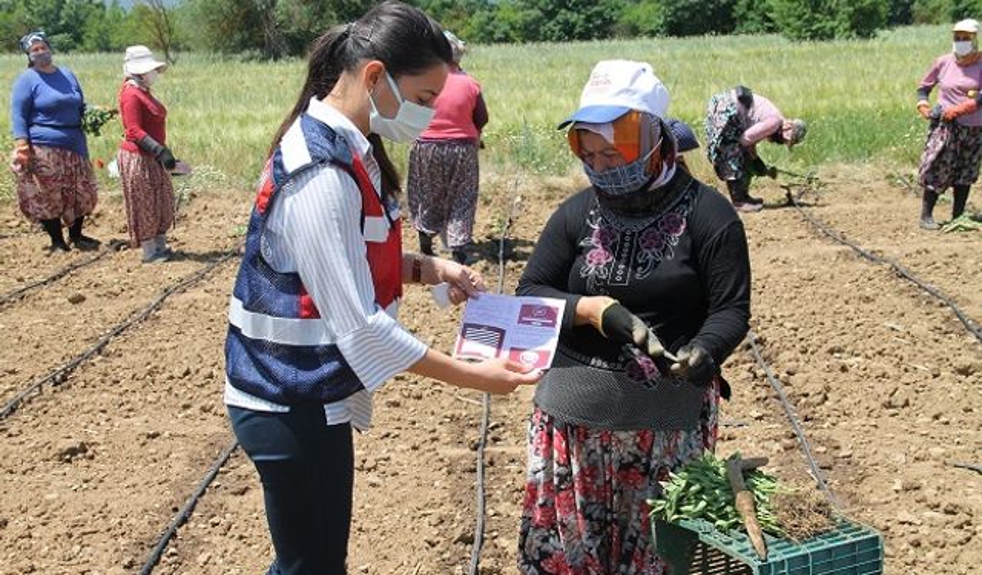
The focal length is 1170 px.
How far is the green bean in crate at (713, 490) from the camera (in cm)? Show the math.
Edges: (649, 503), (781, 527)
Actual size ≈ 27.3 cm
Size in pixels = √((781 − 649)² + (527 − 503)²) = 134 px
Depth = focal length × actual size ÷ size in pixels = 1170 × 27.3 ÷ 134 = 238.4 cm
